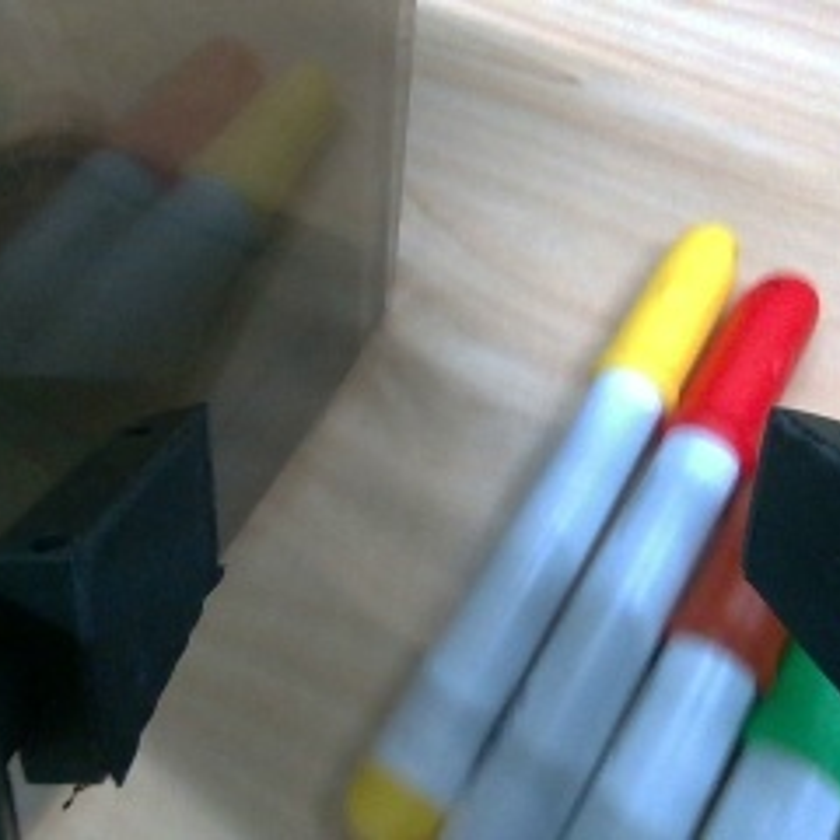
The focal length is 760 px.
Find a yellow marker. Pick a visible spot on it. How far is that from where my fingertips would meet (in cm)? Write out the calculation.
Where the fingertips would meet: at (465, 463), depth ≈ 11.2 cm
Yellow marker: at (414, 778), depth ≈ 11.1 cm
Ahead = object depth − fingertip depth = 11.1 − 11.2 = -0.1 cm
Right of the fingertips ≈ -0.7 cm
Down from the fingertips ≈ 4.6 cm
Total distance = √(ahead² + right² + down²) = √((-0.1)² + (-0.7)² + 4.6²) = 4.7 cm
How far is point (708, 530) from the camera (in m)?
0.128
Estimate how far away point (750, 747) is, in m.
0.111
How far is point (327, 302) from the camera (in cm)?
13.7
